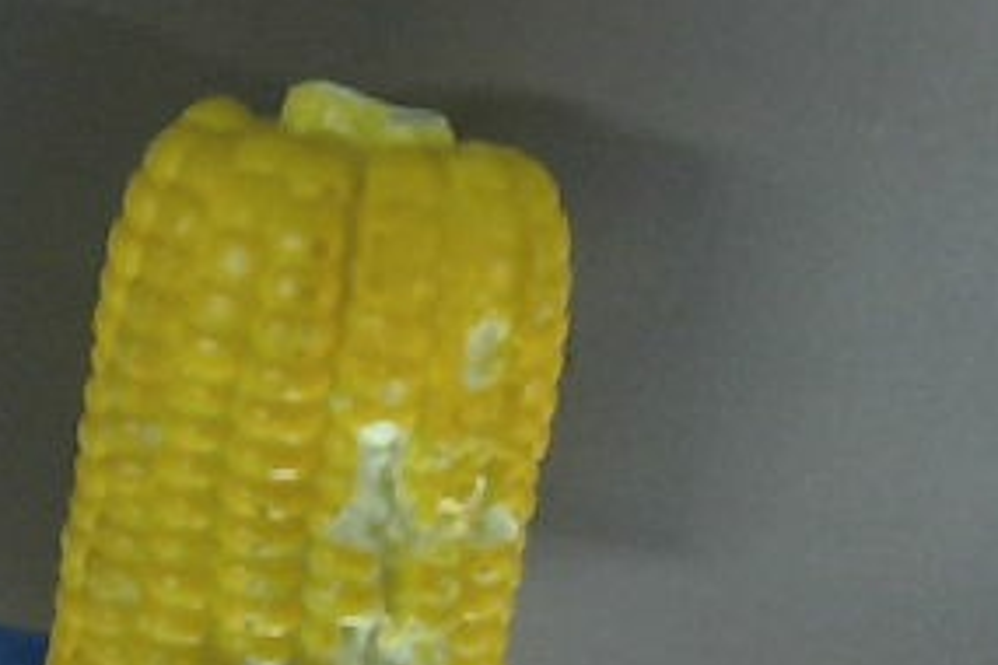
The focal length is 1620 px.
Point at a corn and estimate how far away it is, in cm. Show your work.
Location: (327, 355)
Edges: (64, 540), (511, 605)
Apparent size = √((511 − 64)² + (605 − 540)²) = 452 px
Real size ≈ 4.9 cm
Depth = focal length × real size ÷ apparent size = 1620 × 4.9 ÷ 452 = 17.6 cm
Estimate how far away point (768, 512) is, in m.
0.21
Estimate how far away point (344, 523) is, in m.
0.16
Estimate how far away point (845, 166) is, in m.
0.21
